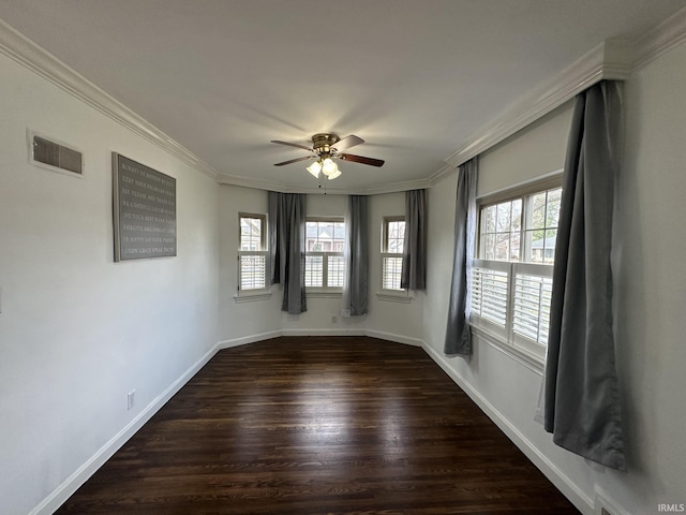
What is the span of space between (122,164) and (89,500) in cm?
220

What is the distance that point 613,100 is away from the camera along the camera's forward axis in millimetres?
1486

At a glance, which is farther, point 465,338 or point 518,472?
point 465,338

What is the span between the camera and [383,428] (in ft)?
7.97

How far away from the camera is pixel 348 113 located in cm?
208

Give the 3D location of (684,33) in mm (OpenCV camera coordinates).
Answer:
(1473, -964, 1223)

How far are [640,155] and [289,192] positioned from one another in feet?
13.1

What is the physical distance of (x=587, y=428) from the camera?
1476 mm

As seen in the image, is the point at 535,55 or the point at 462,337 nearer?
the point at 535,55

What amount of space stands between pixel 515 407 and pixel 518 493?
605 mm

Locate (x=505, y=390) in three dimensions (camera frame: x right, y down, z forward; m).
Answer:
(1.37, 1.12, 2.39)

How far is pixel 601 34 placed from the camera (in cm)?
133

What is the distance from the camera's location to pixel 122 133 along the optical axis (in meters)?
2.15

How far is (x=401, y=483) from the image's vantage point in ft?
6.14

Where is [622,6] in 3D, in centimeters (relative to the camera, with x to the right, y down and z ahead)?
(116, -104, 118)

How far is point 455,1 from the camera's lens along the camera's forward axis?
115cm

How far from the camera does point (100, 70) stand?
1.64m

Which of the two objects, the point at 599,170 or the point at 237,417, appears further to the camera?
the point at 237,417

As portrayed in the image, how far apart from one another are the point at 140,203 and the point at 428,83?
234 centimetres

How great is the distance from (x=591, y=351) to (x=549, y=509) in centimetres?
106

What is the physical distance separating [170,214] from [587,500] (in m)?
3.78

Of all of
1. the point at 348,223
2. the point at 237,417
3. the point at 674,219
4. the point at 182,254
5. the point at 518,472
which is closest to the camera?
the point at 674,219

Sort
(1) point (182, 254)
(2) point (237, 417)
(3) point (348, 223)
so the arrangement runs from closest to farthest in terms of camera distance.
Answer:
(2) point (237, 417) < (1) point (182, 254) < (3) point (348, 223)
